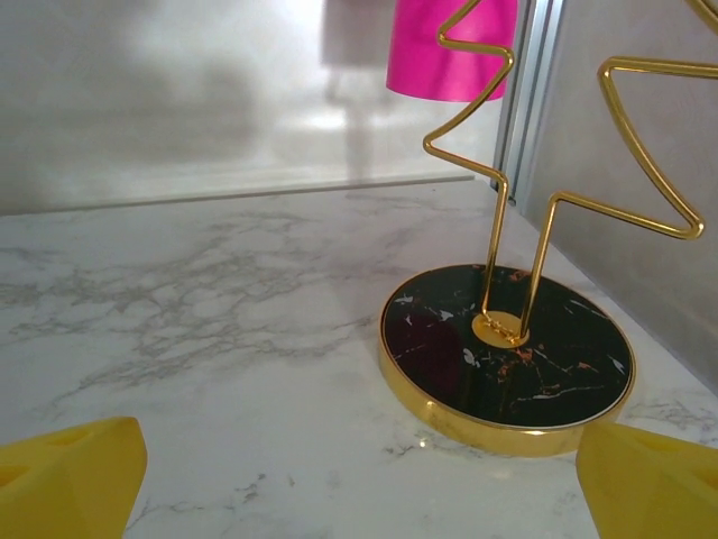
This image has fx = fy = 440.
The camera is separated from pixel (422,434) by 24.2 cm.
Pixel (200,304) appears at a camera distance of 33.6 cm.
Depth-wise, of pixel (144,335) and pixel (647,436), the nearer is pixel (647,436).
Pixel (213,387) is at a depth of 26.9 cm.
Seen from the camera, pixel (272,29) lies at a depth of 42.6 cm.
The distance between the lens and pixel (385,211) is 46.9 cm.
